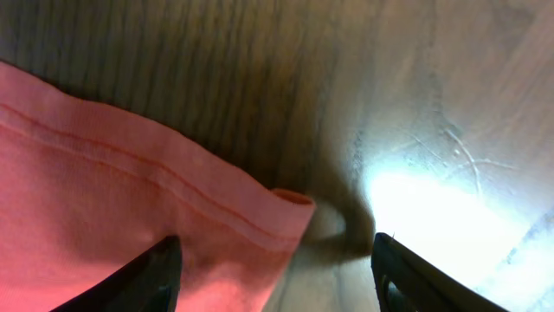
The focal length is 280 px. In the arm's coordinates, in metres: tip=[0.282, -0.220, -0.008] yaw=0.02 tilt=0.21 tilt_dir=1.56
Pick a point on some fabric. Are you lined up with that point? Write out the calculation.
Fabric: at (112, 185)
Spot straight below the gripper: (273, 254)
Offset right in the image: about -0.054 m
Offset up in the image: about 0.024 m
Image right, in the arm's axes = (cos(yaw), sin(yaw)) = (cos(0.02), sin(0.02)) = (1.000, 0.020)
Image up, in the arm's axes = (-sin(yaw), cos(yaw)) = (-0.020, 1.000)
Move = offset right * image right + offset up * image up = -0.054 * (1.000, 0.020) + 0.024 * (-0.020, 1.000) = (-0.054, 0.023) m
Target = tip + move = (0.282, -0.220) + (-0.054, 0.023) = (0.228, -0.197) m
Length of the move = sqrt((-0.054)^2 + 0.023^2) = 0.059 m
Lined up (within 0.02 m)? 0.059 >= 0.02, so no
